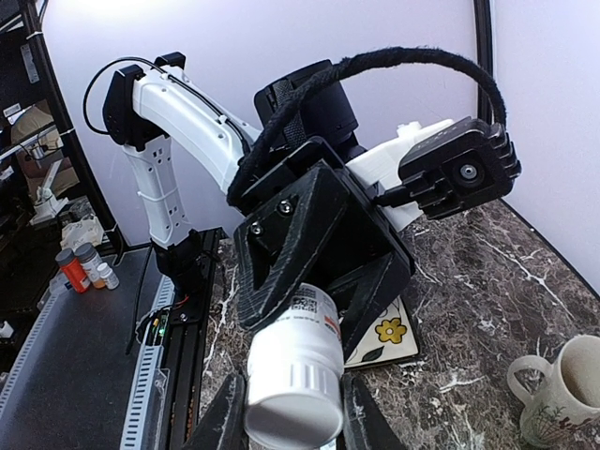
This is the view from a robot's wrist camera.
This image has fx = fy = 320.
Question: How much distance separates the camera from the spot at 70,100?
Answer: I'd estimate 23.0 inches.

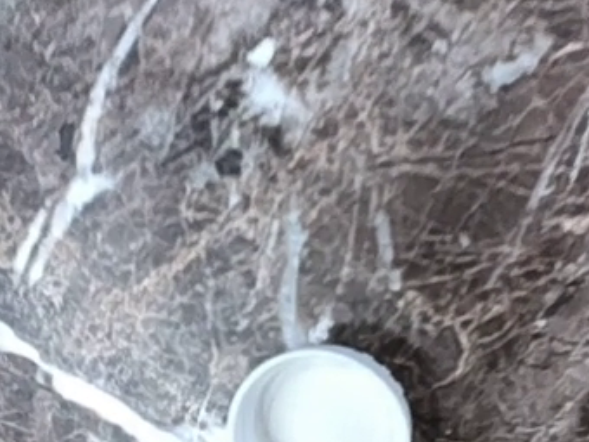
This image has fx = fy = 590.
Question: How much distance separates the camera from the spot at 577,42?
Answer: I'd estimate 3.9 inches.

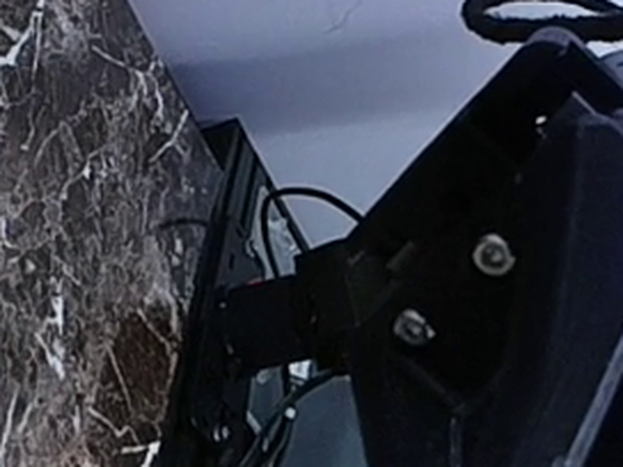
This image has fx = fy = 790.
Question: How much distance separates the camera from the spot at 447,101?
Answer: I'd estimate 27.0 inches.

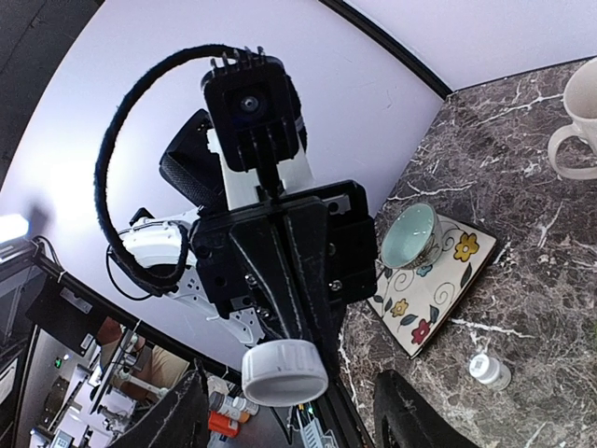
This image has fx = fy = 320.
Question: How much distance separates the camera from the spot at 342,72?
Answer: I'd estimate 30.1 inches.

